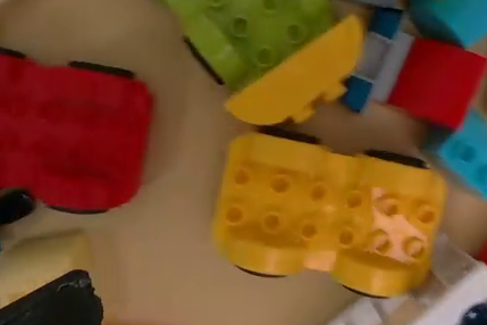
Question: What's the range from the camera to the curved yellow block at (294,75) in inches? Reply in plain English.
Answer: About 7.0 inches from the camera.

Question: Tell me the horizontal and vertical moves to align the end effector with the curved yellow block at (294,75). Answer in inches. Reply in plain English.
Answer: 0.3 inches to the left and 0.7 inches up, then it's aligned.

